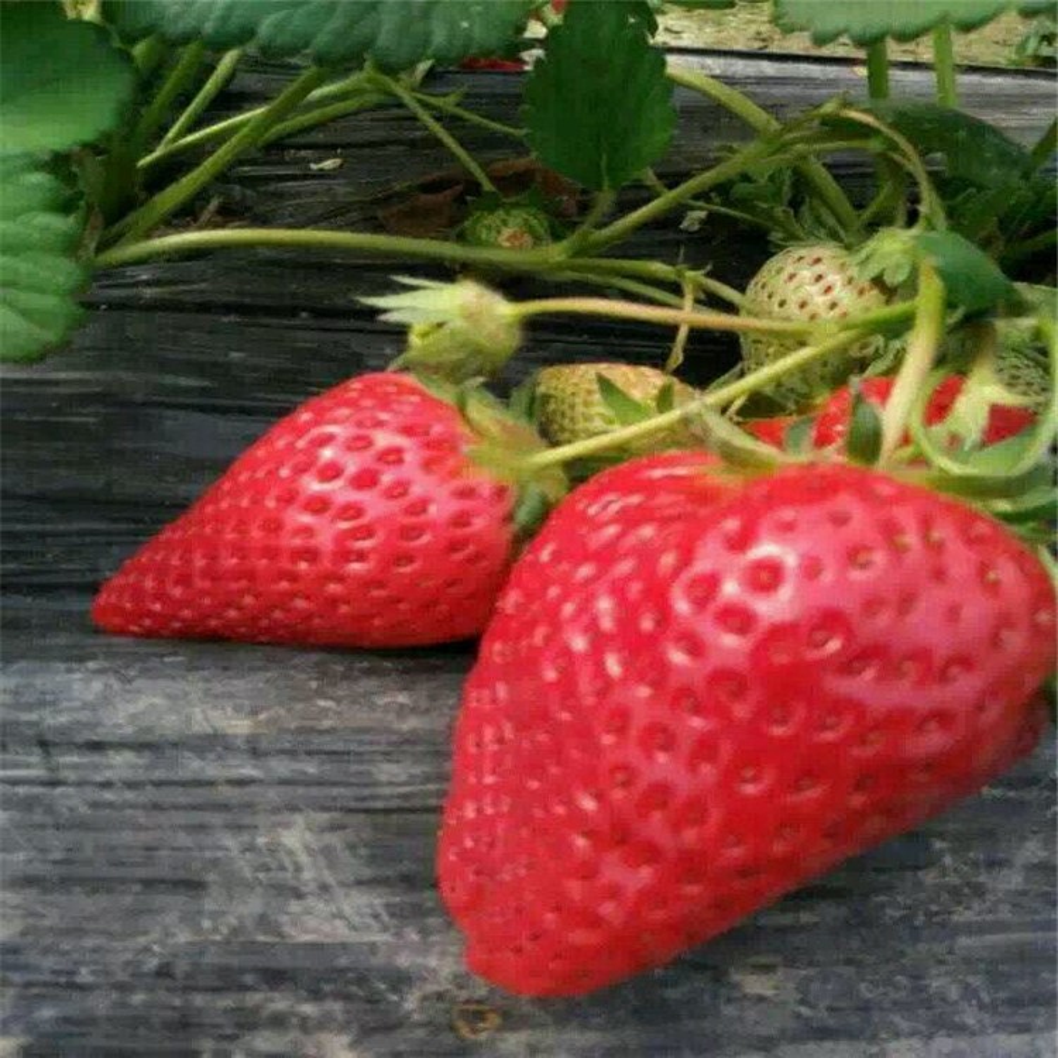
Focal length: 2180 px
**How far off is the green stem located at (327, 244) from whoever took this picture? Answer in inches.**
around 13.7 in

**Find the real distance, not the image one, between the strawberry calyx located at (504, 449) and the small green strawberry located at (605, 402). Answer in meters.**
around 0.017 m

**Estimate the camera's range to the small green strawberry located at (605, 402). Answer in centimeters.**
around 29.9 cm

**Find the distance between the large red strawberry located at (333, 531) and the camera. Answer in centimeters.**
around 28.7 cm

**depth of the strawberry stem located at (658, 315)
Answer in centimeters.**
around 29.2 cm

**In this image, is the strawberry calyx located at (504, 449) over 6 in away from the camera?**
yes

